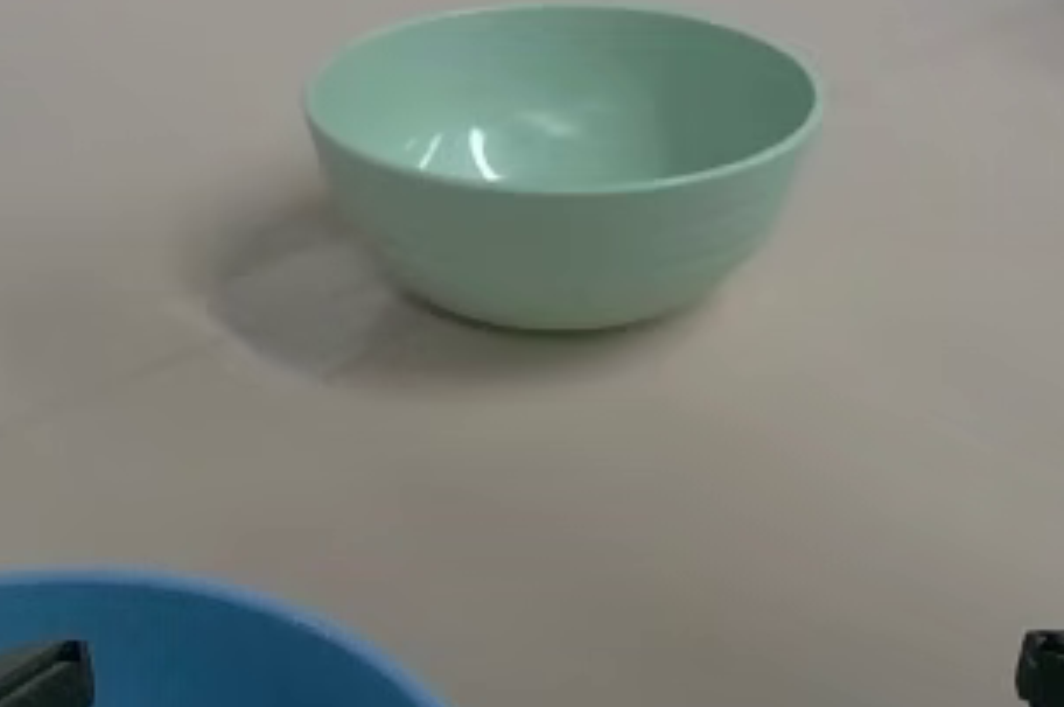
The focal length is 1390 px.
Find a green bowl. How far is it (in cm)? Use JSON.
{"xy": [635, 155], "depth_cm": 40.3}
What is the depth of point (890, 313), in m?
0.35
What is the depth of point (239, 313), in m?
0.36
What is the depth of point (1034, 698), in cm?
10.1
